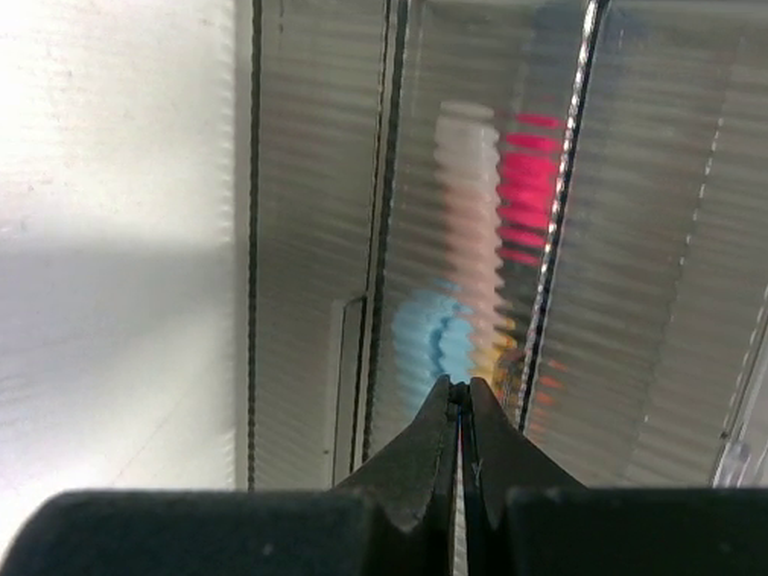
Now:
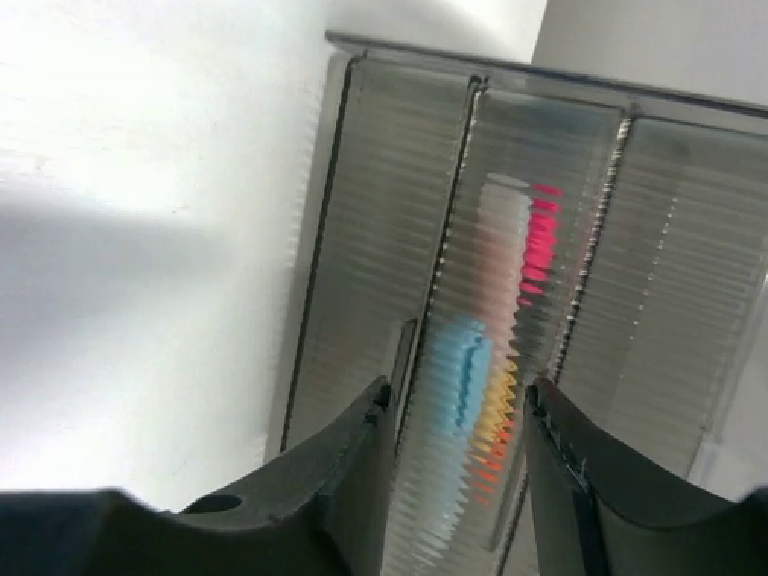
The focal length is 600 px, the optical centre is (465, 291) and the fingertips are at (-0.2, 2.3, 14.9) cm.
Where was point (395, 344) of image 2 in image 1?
[339, 328]
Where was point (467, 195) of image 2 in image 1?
[414, 135]
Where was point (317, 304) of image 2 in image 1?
[262, 283]
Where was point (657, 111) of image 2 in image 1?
out of view
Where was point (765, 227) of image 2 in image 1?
out of view
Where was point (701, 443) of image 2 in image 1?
[725, 456]
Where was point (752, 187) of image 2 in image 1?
out of view
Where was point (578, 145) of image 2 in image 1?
[551, 48]
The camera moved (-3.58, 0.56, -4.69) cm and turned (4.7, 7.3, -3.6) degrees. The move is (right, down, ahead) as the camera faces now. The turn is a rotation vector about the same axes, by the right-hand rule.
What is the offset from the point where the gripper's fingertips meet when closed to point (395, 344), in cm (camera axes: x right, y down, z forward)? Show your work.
Same point in image 1: (339, 328)
Lens distortion: small
Corrected for the turn = (339, 328) rotated by (-4.7, -7.3, 3.6) degrees = (251, 369)
Shift in x = 251 - 395 = -144 px
Pixels from centre = 251 - 465 = -214 px
Depth = (focal length * move right - pixels from centre * move ahead) / shift = (600 * (-3.58) - (-214) * (-4.69)) / (-144) = (-2148 - 1003.66) / (-144) = -3151.66 / (-144) = 21.9 cm
Right of the camera = (x - centre x) * depth / focal length = (395 - 465) * 21.9 / 600 = -2.6 cm
Down from the camera = (y - centre y) * depth / focal length = (344 - 291) * 21.9 / 600 = 1.9 cm
Offset = (right, down, depth) - fingertips = (-2.6, 1.9, 21.9) - (-0.2, 2.3, 14.9) = (-2.4, -0.4, 7.0) cm
Between the fingers? no
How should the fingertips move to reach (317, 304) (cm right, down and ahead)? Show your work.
Same point in image 1: (262, 283)
Lens distortion: small
Corrected for the turn = (262, 283) rotated by (-4.7, -7.3, 3.6) degrees = (171, 317)
Shift in x = 171 - 317 = -146 px
Pixels from centre = 171 - 465 = -294 px
Depth = (focal length * move right - pixels from centre * move ahead) / shift = (600 * (-3.58) - (-294) * (-4.69)) / (-146) = (-2148 - 1378.86) / (-146) = -3526.86 / (-146) = 24.2 cm
Right of the camera = (x - centre x) * depth / focal length = (317 - 465) * 24.2 / 600 = -6.0 cm
Down from the camera = (y - centre y) * depth / focal length = (304 - 291) * 24.2 / 600 = 0.5 cm
Offset = (right, down, depth) - fingertips = (-6.0, 0.5, 24.2) - (-0.2, 2.3, 14.9) = (-5.8, -1.8, 9.3) cm
Between the fingers? no
